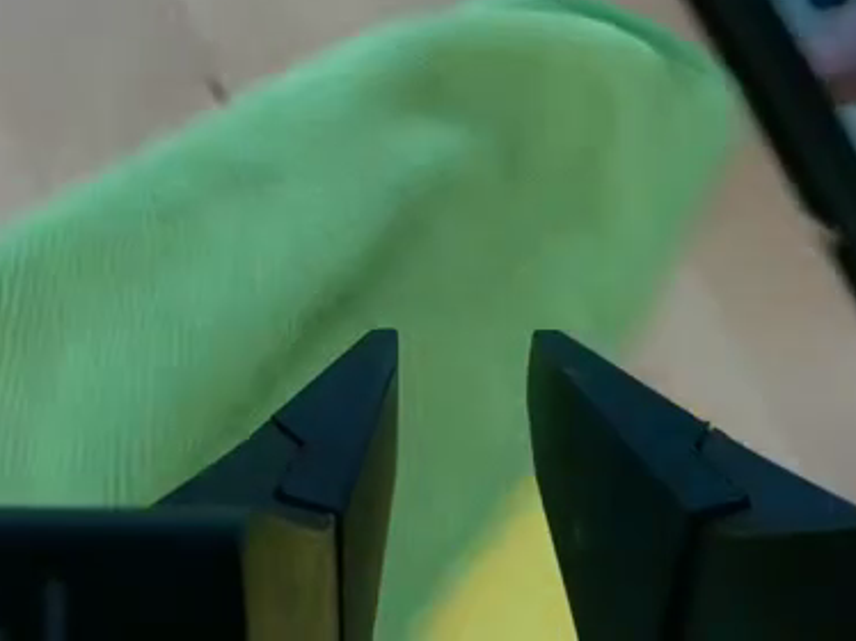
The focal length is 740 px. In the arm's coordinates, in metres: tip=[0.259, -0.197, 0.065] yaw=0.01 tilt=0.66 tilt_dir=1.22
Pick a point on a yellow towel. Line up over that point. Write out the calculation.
Yellow towel: at (500, 562)
Spot straight below the gripper: (365, 392)
Error right in the image: about 0.030 m
Error up in the image: about -0.038 m
Image right, in the arm's axes = (cos(yaw), sin(yaw)) = (cos(0.01), sin(0.01)) = (1.000, 0.010)
Image up, in the arm's axes = (-sin(yaw), cos(yaw)) = (-0.010, 1.000)
Move = error right * image right + error up * image up = 0.030 * (1.000, 0.010) + (-0.038) * (-0.010, 1.000) = (0.030, -0.038) m
Target = tip + move = (0.259, -0.197) + (0.030, -0.038) = (0.289, -0.235) m
Distance to move = sqrt(0.030^2 + (-0.038)^2) = 0.048 m
Lined up before the move (within 0.02 m)? 0.048 >= 0.02, so no
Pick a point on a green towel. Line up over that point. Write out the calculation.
Green towel: at (305, 252)
Spot straight below the gripper: (365, 392)
Error right in the image: about -0.018 m
Error up in the image: about 0.028 m
Image right, in the arm's axes = (cos(yaw), sin(yaw)) = (cos(0.01), sin(0.01)) = (1.000, 0.010)
Image up, in the arm's axes = (-sin(yaw), cos(yaw)) = (-0.010, 1.000)
Move = error right * image right + error up * image up = -0.018 * (1.000, 0.010) + 0.028 * (-0.010, 1.000) = (-0.018, 0.028) m
Target = tip + move = (0.259, -0.197) + (-0.018, 0.028) = (0.241, -0.169) m
Distance to move = sqrt((-0.018)^2 + 0.028^2) = 0.033 m
Lined up before the move (within 0.02 m)? 0.033 >= 0.02, so no
